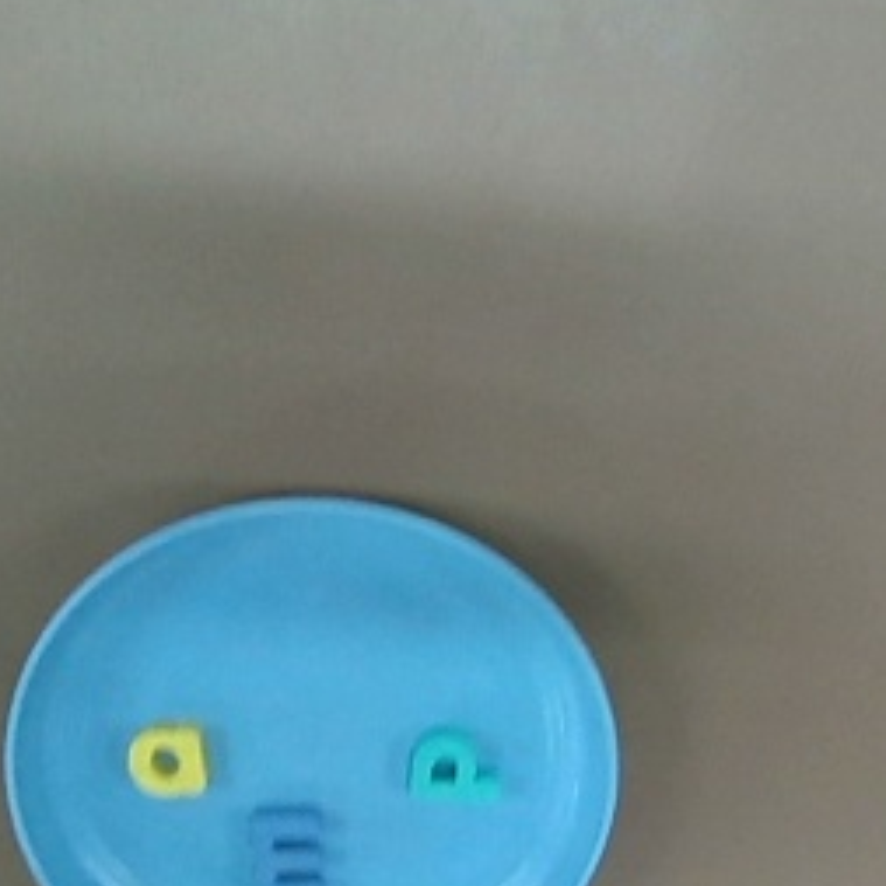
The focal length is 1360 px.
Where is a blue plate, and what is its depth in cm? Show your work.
Location: (309, 751)
Edges: (8, 763), (618, 763)
Apparent span = 618 − 8 = 610 px
Actual span ≈ 19.6 cm
Depth = focal length × actual span ÷ apparent span = 1360 × 19.6 ÷ 610 = 43.7 cm
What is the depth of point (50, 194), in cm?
38.9
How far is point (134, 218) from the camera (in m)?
0.393
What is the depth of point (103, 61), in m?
0.377
